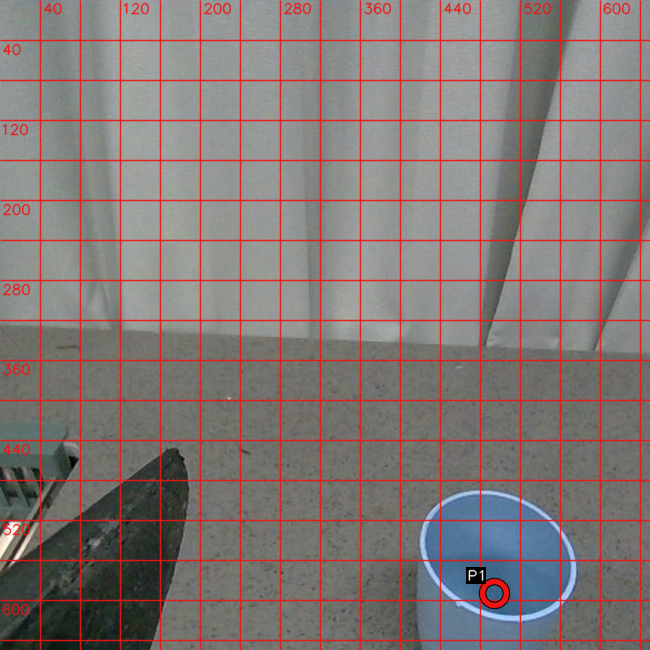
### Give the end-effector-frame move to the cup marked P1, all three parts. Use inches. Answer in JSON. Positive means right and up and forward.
{"right_in": 2.5, "up_in": -9.2, "forward_in": 6.3}

